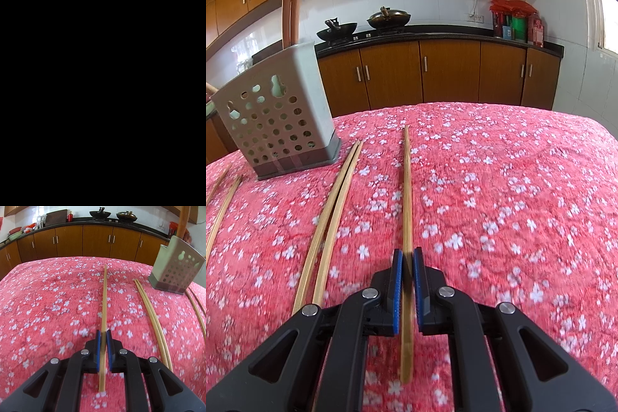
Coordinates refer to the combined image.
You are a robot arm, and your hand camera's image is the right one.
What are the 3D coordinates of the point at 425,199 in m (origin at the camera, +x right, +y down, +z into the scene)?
(0.012, -0.006, 0.164)

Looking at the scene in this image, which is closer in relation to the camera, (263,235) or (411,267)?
(411,267)

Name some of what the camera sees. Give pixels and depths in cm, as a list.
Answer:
- grey perforated holder (281,117): 15.4 cm

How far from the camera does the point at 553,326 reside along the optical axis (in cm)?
8.3

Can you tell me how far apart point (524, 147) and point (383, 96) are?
4.045 ft

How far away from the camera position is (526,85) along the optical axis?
1.113 metres

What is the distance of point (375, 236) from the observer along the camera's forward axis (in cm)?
14.3

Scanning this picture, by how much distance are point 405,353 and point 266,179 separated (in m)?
0.258

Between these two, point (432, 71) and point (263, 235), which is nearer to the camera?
point (263, 235)

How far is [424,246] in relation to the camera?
0.440 ft

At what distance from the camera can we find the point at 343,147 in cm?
23.2

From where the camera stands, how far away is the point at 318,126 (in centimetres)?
17.7

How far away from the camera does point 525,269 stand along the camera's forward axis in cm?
11.2

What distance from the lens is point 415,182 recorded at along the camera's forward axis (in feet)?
0.585

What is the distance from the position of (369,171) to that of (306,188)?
0.229ft

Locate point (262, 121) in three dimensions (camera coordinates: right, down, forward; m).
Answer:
(-0.160, -0.091, 0.150)

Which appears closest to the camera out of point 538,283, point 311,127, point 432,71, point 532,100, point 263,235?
point 538,283

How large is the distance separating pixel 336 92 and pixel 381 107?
13.49 inches
